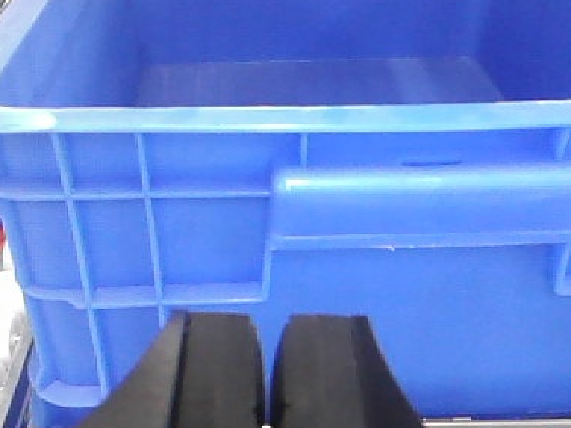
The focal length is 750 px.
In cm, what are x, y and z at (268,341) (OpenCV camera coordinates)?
(-0.7, 5.2, 30.8)

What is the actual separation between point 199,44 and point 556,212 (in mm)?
446

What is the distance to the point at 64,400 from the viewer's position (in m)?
0.305

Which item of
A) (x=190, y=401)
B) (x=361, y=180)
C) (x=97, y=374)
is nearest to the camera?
(x=190, y=401)

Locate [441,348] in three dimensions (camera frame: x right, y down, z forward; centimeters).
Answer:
(6.2, 5.4, 30.6)

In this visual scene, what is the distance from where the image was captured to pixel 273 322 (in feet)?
0.963

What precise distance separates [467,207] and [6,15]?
20.2cm

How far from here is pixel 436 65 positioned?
2.113 feet

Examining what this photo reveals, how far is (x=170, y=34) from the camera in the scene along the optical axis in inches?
24.92

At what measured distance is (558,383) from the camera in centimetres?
32.3

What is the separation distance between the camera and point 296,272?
276mm

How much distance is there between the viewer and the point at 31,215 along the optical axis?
0.843ft

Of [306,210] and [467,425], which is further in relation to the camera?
[467,425]

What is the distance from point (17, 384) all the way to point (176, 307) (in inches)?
4.93

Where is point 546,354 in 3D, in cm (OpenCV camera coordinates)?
(10.5, 5.7, 31.1)

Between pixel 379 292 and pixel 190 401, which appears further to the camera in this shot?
pixel 379 292

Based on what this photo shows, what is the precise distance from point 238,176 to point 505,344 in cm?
13.5

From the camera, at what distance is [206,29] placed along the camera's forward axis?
2.078ft

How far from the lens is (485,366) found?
31.4 centimetres

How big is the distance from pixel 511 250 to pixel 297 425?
201 millimetres

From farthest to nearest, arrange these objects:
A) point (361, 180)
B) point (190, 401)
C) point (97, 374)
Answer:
point (97, 374) > point (361, 180) > point (190, 401)

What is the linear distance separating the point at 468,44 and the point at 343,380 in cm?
58.0
